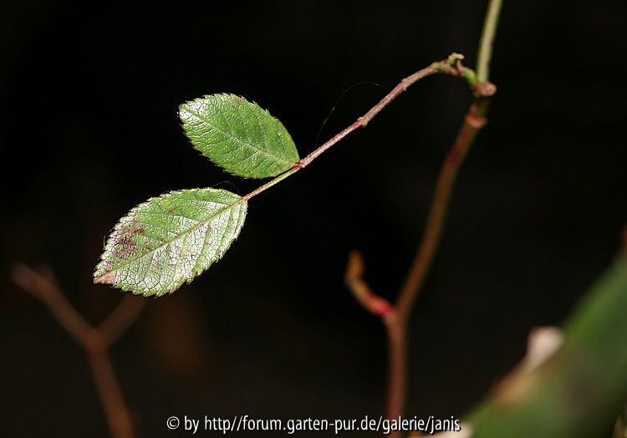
| sensor-to-thin branch at (390, 96) distance (m) | 0.163 |
| est. length of the thin branch at (390, 96) (m) | 0.048 |
